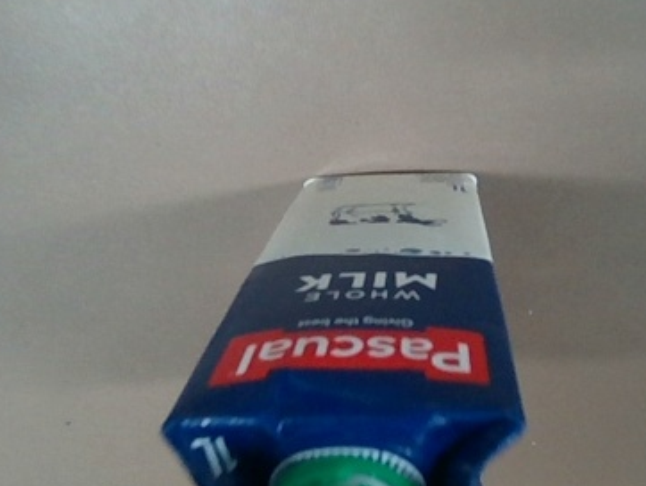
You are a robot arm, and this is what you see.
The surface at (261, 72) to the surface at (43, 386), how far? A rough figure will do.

0.19m

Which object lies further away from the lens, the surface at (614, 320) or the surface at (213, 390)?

The surface at (614, 320)

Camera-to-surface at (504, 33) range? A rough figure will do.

0.27m

